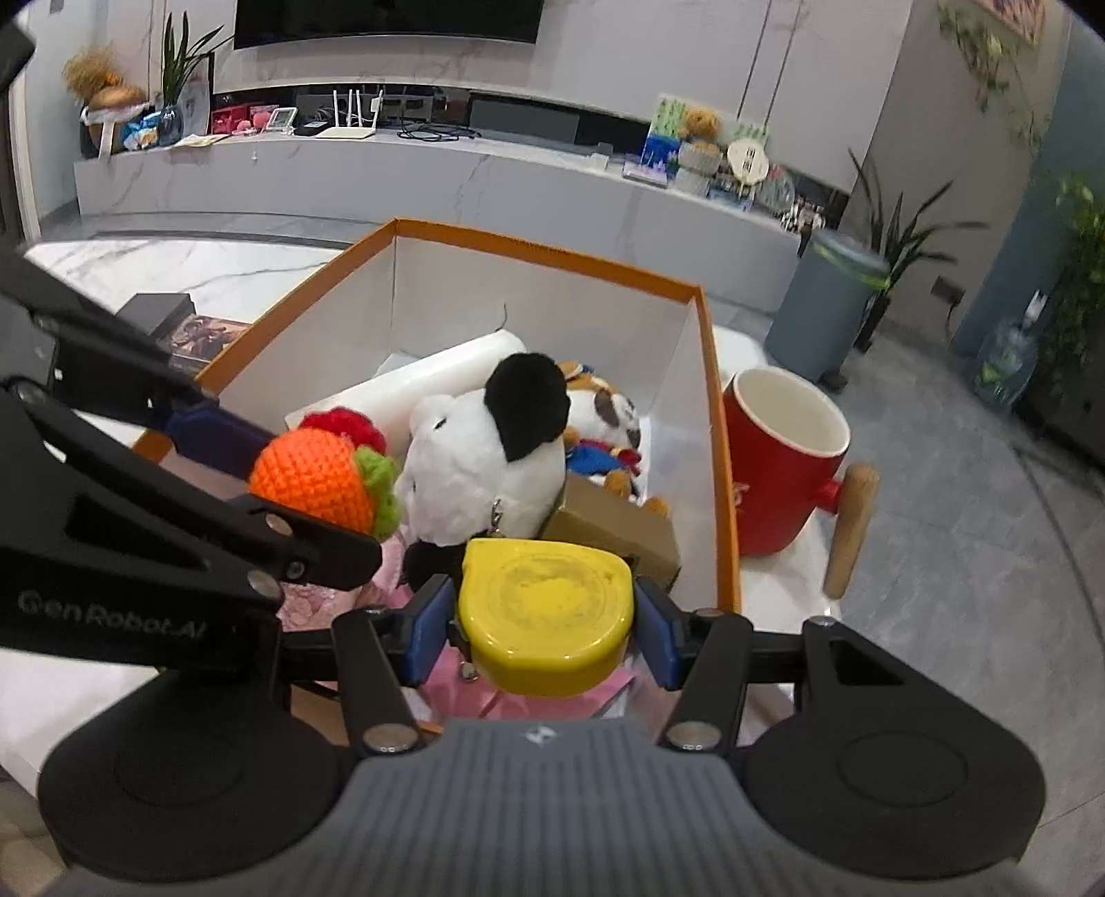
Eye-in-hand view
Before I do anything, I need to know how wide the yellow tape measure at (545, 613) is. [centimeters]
4.0 cm.
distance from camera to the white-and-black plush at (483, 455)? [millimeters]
188 mm.
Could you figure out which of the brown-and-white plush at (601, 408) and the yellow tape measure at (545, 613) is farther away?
The brown-and-white plush.
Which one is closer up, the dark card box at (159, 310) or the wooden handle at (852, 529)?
The wooden handle.
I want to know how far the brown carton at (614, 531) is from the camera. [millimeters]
197 mm.
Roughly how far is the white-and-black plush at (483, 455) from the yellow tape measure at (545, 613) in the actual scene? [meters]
0.090 m.
